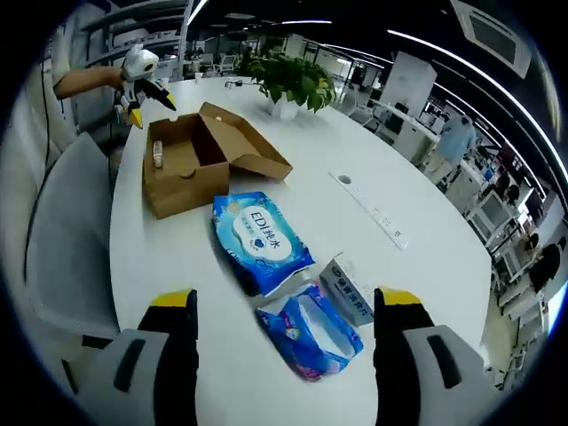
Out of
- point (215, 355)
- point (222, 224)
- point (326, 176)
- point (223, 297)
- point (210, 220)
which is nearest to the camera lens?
point (215, 355)

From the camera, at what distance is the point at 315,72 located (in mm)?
585

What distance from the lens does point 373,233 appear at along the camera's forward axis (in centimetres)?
39.3

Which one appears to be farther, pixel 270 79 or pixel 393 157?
pixel 393 157

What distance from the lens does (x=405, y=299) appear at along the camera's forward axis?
0.271 feet

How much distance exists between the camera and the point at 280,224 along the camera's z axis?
31.0 centimetres

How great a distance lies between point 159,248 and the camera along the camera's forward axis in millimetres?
264

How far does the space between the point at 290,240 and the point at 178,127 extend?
454mm

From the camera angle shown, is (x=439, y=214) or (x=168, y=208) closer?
(x=168, y=208)

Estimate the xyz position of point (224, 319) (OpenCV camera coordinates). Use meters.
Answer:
(-0.086, 0.154, 0.221)

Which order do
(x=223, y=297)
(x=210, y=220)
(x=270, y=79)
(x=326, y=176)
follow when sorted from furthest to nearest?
(x=270, y=79) > (x=326, y=176) > (x=210, y=220) > (x=223, y=297)

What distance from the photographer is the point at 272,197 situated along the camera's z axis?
406 millimetres

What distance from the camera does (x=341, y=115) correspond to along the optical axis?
1.022m

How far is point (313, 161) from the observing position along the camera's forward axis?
1.785 ft

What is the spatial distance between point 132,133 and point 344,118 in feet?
3.605

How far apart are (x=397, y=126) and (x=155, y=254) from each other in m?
5.159

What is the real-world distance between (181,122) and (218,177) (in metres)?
0.287

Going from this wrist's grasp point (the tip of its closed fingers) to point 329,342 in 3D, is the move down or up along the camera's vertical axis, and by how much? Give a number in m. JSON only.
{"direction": "down", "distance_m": 0.101}

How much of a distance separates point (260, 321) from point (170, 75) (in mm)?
2532

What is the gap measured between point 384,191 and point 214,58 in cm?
646.6

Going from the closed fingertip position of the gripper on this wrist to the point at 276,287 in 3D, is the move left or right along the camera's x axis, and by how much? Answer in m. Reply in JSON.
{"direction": "left", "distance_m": 0.022}

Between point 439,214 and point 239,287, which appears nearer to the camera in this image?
point 239,287

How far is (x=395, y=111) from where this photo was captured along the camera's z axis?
2.598 metres

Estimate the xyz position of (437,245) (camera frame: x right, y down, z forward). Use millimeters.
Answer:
(453, 107, 415)

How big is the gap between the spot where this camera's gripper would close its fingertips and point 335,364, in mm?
138

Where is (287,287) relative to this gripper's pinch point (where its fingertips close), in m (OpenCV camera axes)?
(-0.008, 0.068, 0.148)

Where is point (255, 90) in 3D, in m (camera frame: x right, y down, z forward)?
(-0.201, -0.802, 1.074)
